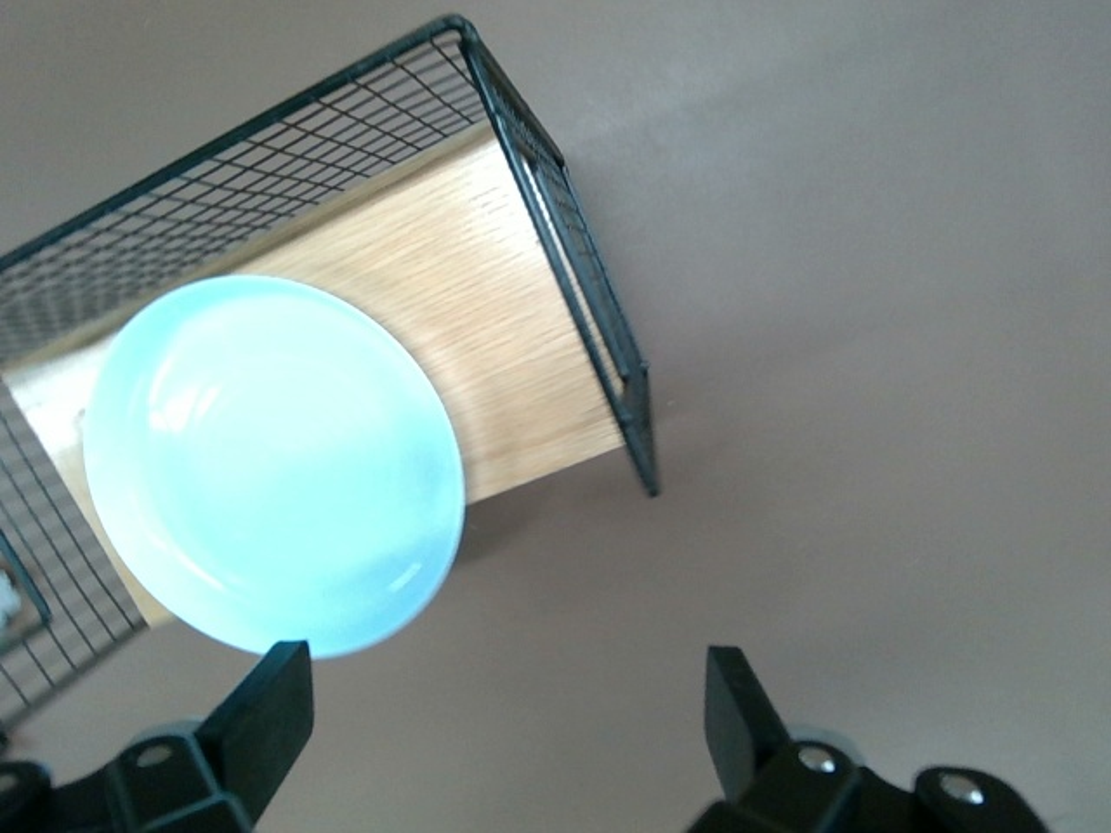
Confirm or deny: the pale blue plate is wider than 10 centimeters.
Yes.

